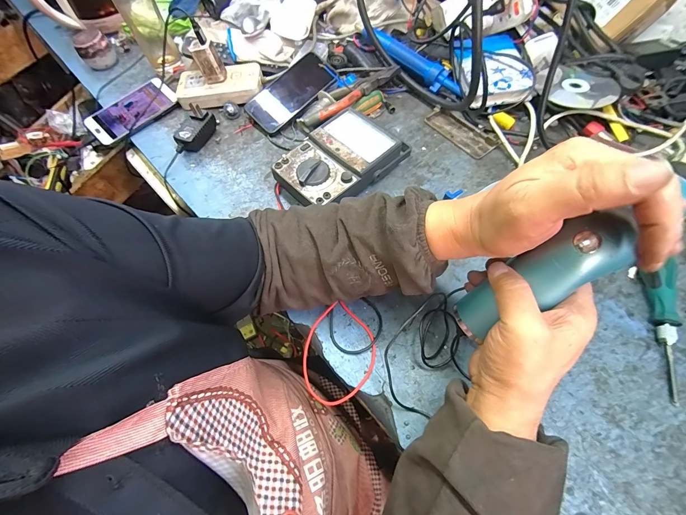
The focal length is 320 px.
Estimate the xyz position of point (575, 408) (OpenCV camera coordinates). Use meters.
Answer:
(0.243, 0.158, 0.329)

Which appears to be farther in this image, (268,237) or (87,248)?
(268,237)

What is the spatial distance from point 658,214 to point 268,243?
0.289m

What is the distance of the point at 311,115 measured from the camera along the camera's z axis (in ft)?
1.695

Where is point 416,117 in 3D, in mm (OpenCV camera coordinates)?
(128, -246, 554)

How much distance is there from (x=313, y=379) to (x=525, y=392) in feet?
1.053

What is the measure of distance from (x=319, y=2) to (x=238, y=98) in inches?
11.84

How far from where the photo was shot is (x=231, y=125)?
56.2cm

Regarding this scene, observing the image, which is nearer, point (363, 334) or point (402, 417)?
point (402, 417)

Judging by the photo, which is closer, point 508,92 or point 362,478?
point 362,478

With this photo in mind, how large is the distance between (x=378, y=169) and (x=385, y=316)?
8.37 inches

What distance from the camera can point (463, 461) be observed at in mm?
240

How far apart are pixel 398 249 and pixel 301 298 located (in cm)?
13.3

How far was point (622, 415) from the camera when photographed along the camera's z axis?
32.4 cm

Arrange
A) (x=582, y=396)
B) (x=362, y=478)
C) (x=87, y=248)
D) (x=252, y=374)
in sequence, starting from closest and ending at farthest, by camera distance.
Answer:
(x=87, y=248), (x=252, y=374), (x=582, y=396), (x=362, y=478)

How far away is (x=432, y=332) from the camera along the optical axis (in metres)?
0.374

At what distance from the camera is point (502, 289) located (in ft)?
0.811

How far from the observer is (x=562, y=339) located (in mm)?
236

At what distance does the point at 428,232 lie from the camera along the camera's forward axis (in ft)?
0.860

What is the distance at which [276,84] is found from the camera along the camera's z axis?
22.11 inches

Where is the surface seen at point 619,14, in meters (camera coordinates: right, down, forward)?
(0.443, -0.388, 0.505)

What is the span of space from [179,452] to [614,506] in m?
0.382

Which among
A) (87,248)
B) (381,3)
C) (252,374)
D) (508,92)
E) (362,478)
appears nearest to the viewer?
(87,248)
